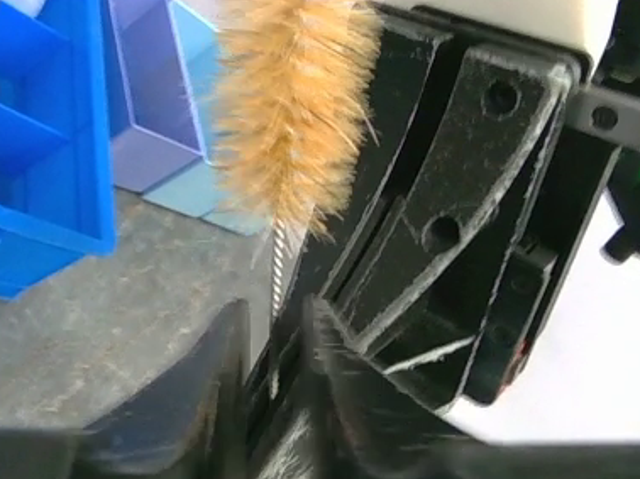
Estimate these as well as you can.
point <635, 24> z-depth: 20.3 cm
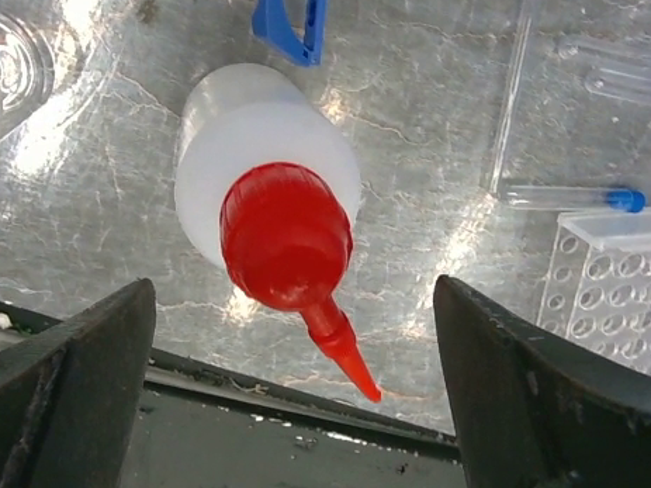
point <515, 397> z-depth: 10.0 cm
